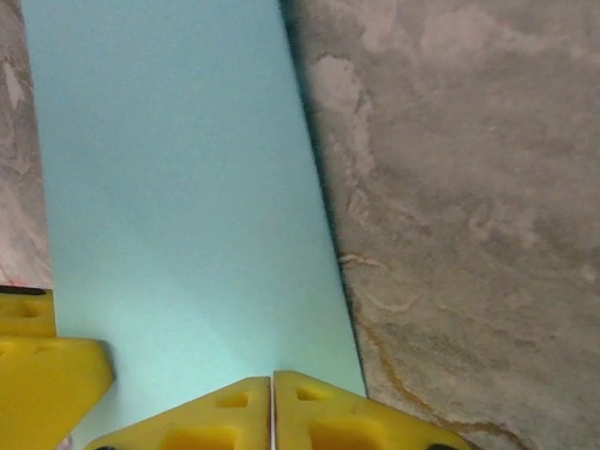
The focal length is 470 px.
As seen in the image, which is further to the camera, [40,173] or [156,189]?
[40,173]

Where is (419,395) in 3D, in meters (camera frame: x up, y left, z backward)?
(-0.025, -0.018, -0.070)

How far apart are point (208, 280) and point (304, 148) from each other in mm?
40

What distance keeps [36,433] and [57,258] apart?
0.046 metres

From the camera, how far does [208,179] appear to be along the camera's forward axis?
0.087 meters

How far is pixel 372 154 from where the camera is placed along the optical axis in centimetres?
6.3

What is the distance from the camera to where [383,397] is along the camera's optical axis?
76 mm

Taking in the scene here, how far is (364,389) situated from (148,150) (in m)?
0.063

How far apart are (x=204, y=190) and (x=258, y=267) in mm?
18

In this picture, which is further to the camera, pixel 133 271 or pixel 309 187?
pixel 133 271

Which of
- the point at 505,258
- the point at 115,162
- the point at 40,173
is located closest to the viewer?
the point at 505,258

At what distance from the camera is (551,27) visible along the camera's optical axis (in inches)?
1.75

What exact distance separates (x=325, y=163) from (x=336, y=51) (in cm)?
1.6

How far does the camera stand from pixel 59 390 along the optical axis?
0.116m

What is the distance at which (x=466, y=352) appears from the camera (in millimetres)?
62

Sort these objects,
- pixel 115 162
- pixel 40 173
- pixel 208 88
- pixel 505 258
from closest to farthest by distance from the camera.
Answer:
pixel 505 258, pixel 208 88, pixel 115 162, pixel 40 173

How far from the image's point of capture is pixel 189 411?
75 millimetres

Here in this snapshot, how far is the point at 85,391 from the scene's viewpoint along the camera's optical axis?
12.2 centimetres

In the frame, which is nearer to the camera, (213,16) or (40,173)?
(213,16)

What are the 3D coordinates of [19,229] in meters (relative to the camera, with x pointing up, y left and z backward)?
(-0.003, 0.153, -0.245)

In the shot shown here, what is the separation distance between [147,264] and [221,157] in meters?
0.041

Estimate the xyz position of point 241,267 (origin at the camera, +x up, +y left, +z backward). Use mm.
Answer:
(-8, 11, -88)

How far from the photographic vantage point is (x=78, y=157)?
4.54 inches
